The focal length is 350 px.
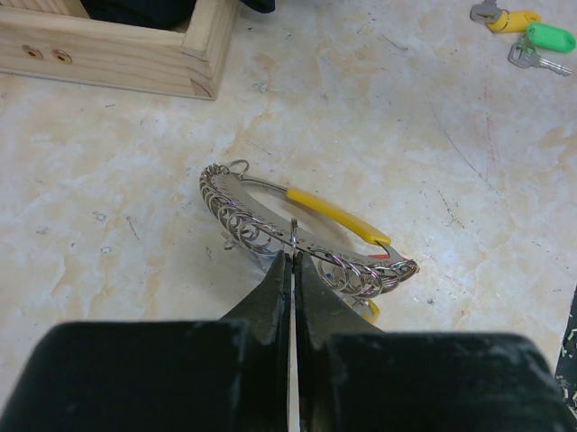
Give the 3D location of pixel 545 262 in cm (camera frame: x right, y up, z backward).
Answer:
(17.4, -3.2, -24.0)

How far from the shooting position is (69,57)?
24.7 cm

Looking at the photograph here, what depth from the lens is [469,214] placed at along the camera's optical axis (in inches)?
9.82

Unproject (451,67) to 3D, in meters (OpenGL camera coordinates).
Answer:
(0.133, 0.126, -0.293)

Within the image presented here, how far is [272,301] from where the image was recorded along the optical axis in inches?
3.65

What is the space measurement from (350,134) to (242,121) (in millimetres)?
82

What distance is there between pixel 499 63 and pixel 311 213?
0.213m

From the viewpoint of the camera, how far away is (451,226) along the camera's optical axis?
0.808 ft

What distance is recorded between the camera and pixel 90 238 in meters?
0.235

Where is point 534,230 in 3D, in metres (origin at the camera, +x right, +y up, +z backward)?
(0.171, -0.010, -0.247)

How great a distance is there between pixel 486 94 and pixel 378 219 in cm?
14.7

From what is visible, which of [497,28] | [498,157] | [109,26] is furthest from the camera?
[497,28]

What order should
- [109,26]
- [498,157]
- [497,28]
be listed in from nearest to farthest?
[109,26] < [498,157] < [497,28]

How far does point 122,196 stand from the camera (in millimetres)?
246

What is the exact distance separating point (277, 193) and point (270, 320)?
17.5 cm

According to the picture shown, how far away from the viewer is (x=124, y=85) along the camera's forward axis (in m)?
0.269

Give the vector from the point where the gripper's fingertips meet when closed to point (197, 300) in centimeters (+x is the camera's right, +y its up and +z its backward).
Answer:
(-6.2, -3.4, -7.5)

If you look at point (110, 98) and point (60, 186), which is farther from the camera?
point (110, 98)

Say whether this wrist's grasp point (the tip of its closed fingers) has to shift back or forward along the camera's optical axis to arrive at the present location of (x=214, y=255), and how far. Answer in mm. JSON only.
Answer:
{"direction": "forward", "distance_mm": 85}

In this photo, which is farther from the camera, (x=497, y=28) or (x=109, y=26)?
(x=497, y=28)

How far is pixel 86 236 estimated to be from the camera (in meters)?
0.236

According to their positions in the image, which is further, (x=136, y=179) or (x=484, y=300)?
(x=136, y=179)

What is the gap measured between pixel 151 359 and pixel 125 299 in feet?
0.710

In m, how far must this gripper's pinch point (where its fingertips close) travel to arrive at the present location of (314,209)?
0.101

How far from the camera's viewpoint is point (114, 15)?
0.263 meters

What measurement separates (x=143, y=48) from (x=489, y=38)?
0.284 meters

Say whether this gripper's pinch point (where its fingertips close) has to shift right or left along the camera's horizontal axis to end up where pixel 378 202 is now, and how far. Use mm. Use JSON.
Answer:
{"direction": "right", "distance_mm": 59}
